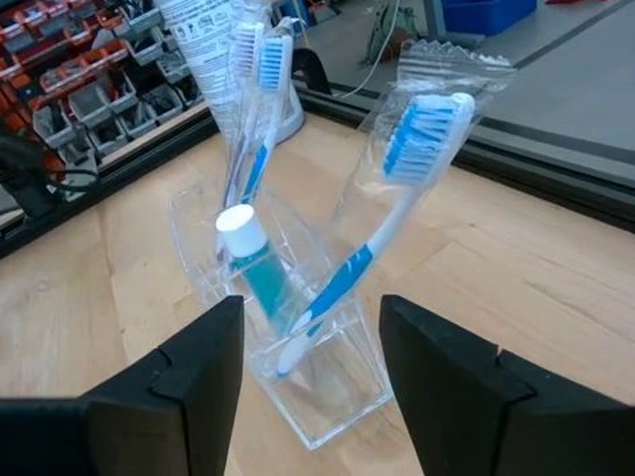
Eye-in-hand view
What is the holder at (335, 388)'s position relative to the fingertips, in the tool frame in cm?
Answer: Right: 2.6 cm, then down: 10.6 cm, then forward: 9.8 cm
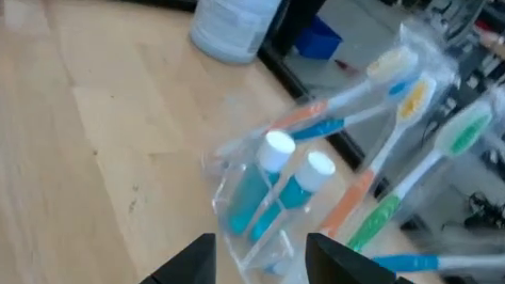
What is the toothbrush at (458, 133)'s position relative to the fingertips, in the tool frame in cm?
Answer: Right: 11.0 cm, then up: 1.9 cm, then forward: 8.1 cm
